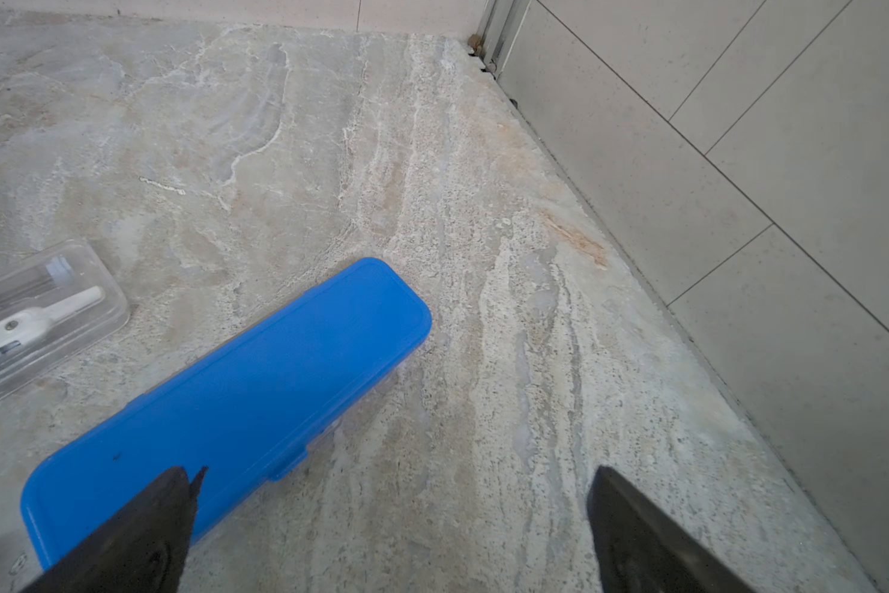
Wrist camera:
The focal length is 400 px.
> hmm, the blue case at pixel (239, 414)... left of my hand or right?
left
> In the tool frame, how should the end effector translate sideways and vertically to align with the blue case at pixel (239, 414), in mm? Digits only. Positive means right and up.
[-57, -33]
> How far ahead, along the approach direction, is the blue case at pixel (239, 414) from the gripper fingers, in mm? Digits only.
47
